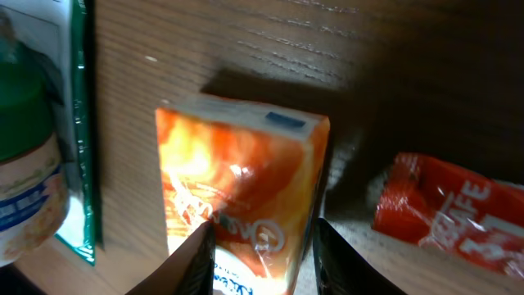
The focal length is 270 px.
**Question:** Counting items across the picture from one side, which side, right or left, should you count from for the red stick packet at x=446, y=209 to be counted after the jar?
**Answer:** Left.

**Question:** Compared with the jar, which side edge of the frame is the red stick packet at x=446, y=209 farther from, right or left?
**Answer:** Left.

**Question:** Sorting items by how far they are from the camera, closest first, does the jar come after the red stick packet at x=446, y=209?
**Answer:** Yes.

